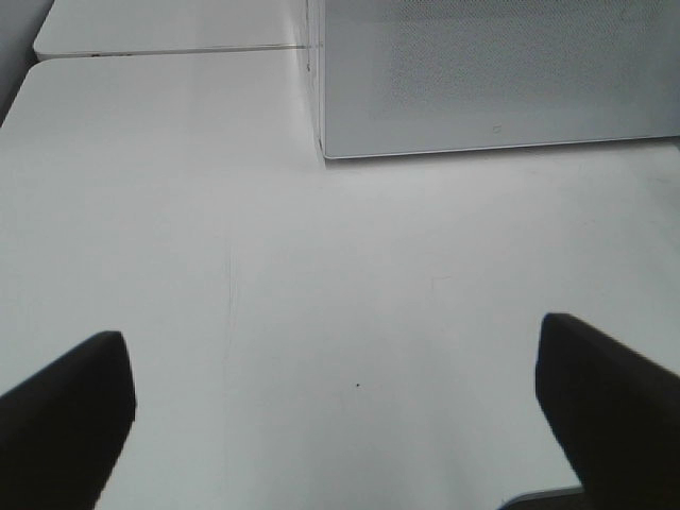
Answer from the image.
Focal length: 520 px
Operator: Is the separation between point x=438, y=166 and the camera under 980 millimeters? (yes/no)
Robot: Yes
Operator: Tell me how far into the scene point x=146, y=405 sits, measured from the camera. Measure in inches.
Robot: Maybe 14.6 inches.
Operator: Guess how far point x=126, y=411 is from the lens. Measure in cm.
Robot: Depth: 11.7 centimeters.
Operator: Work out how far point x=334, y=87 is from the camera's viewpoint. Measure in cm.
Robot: It's 46.0 centimeters away.
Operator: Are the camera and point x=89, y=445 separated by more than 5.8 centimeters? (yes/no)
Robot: Yes
